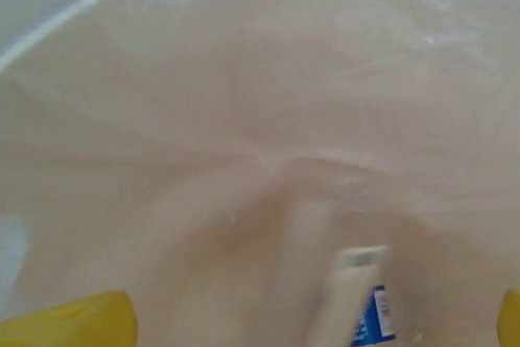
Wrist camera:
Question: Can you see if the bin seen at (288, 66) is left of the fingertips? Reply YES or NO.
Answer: YES

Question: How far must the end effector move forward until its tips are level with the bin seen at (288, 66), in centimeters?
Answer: About 10.6cm

